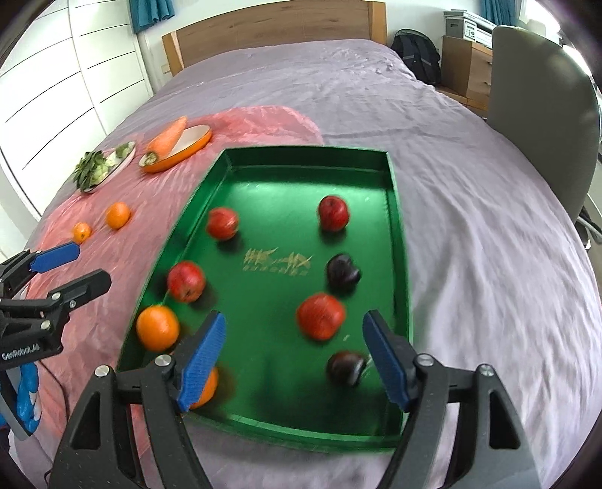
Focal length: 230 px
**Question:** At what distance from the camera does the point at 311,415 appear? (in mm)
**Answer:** 132

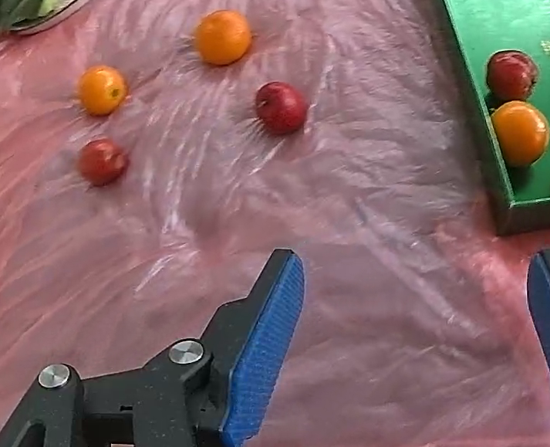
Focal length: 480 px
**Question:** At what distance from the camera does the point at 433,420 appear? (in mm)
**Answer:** 199

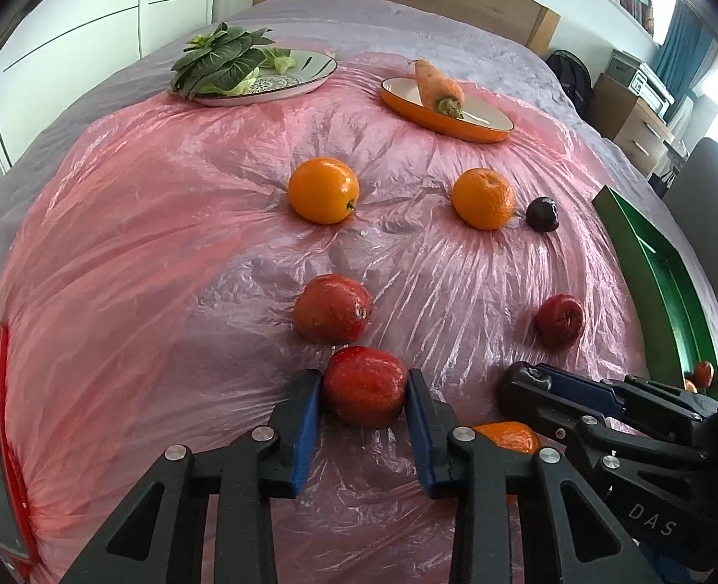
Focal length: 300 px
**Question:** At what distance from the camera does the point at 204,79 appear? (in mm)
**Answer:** 209

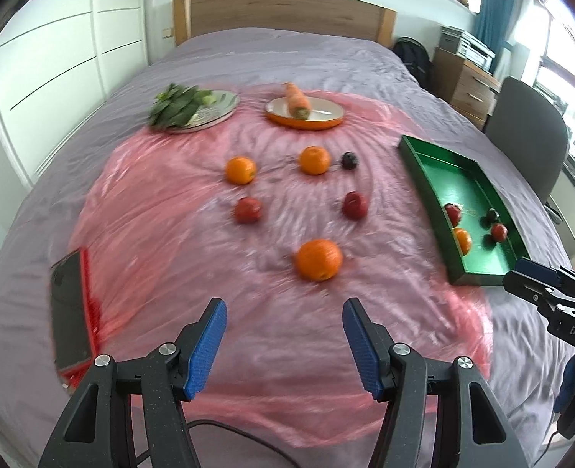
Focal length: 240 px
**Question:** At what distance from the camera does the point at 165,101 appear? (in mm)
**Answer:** 365

